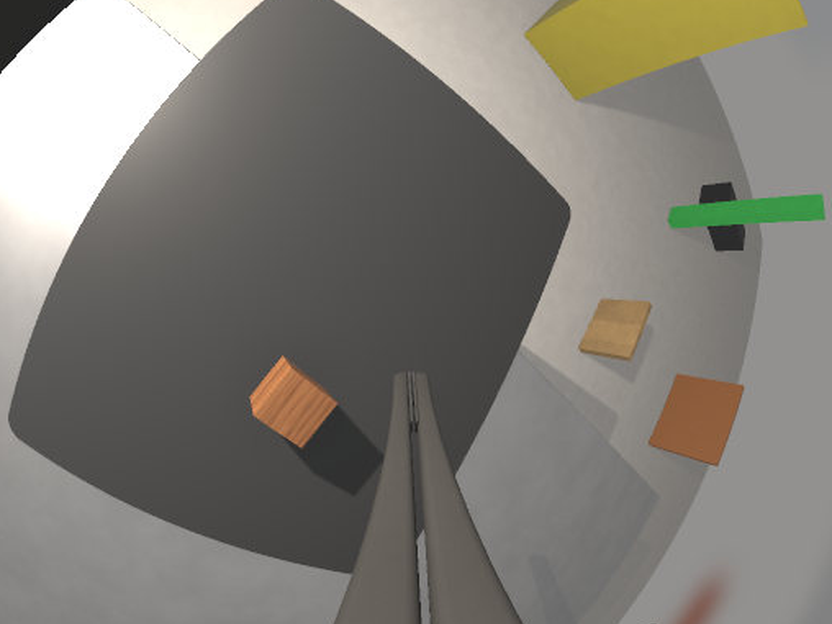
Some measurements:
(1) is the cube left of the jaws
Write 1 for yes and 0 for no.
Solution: 1
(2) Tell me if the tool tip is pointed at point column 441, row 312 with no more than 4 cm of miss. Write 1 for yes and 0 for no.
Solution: 0
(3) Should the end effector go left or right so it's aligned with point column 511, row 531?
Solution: right
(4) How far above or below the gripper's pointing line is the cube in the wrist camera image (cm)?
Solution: down by 7.0 cm
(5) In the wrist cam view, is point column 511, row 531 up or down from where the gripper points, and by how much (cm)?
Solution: down by 33.8 cm
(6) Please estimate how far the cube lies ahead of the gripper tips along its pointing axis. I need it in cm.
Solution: approximately 5.0 cm
